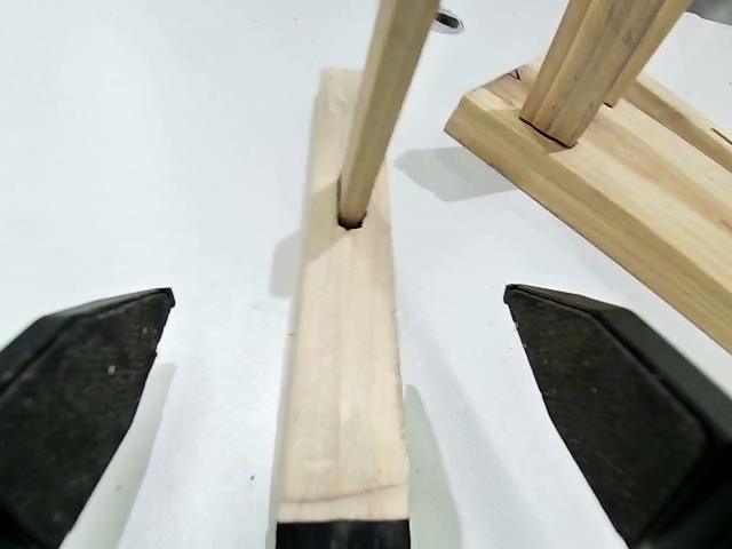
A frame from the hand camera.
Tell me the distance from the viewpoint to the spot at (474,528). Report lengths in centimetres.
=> approximately 11.0cm
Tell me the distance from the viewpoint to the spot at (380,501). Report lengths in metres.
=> approximately 0.063m
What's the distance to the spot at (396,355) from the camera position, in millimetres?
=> approximately 78mm
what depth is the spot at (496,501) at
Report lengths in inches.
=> approximately 4.6in
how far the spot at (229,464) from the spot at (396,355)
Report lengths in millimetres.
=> approximately 69mm
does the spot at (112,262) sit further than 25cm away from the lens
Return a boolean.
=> false
